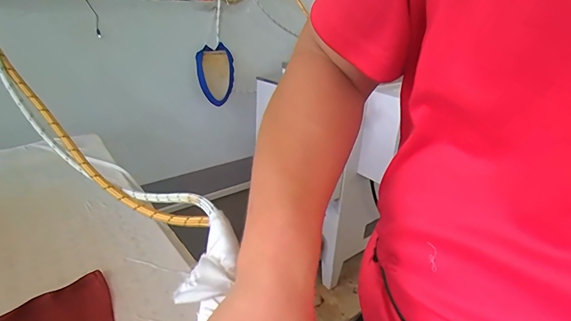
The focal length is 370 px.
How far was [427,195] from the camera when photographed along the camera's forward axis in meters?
0.27

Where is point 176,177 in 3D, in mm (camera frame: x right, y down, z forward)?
(-438, 67, 1505)

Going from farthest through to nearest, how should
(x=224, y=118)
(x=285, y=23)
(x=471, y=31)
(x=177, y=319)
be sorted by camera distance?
(x=224, y=118)
(x=285, y=23)
(x=177, y=319)
(x=471, y=31)

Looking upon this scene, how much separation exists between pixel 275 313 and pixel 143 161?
1.23 meters

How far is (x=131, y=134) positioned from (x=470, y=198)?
1200mm

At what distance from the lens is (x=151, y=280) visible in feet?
1.57

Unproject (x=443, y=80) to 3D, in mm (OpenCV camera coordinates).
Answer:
(96, -48, 227)

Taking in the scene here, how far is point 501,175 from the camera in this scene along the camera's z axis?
0.21 m

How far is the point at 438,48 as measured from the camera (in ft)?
0.74

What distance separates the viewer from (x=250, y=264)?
9.96 inches

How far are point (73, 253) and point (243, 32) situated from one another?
114.2 cm

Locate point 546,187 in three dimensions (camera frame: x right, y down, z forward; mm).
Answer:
(132, 14, 189)

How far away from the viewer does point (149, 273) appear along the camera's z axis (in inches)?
19.35

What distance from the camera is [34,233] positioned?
1.791 feet

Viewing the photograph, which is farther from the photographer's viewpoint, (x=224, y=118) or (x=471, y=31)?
(x=224, y=118)

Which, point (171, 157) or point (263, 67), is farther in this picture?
point (263, 67)

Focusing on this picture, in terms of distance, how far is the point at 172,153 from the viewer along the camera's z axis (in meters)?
1.43

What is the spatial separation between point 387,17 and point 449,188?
13.3 cm

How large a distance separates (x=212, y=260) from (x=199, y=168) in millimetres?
1257

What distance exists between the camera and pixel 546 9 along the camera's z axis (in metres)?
0.17

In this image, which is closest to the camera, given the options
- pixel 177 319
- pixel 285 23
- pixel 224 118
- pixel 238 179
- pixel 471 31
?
pixel 471 31

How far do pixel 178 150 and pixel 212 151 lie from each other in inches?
6.49

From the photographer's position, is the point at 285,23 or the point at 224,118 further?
the point at 224,118
